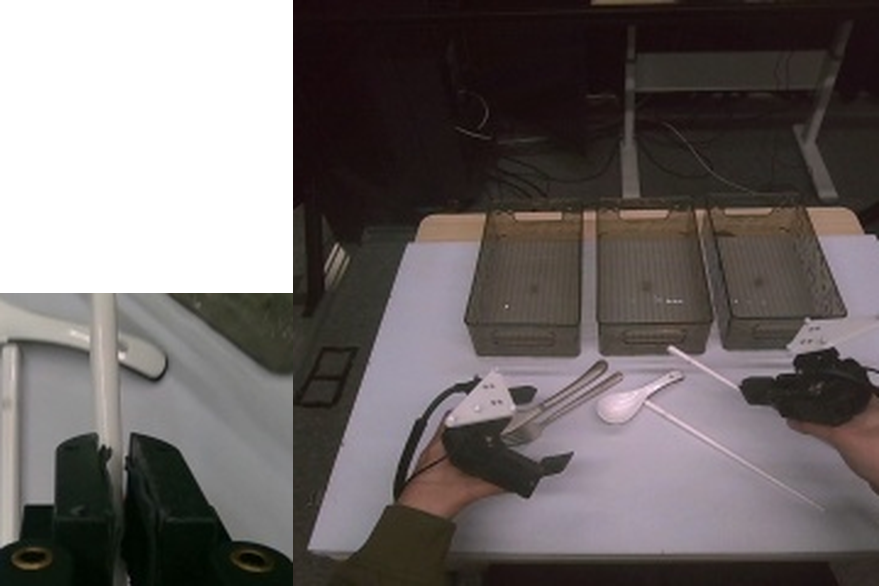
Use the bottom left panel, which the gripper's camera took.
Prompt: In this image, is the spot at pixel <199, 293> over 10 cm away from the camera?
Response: yes

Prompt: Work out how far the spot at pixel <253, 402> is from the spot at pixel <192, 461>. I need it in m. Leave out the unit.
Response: 0.037

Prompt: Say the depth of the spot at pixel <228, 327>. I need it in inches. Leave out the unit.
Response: 8.9

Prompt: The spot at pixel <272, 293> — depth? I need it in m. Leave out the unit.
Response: 0.196

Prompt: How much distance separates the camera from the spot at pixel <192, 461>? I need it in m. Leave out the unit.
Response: 0.206

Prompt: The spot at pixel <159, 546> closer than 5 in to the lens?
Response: yes

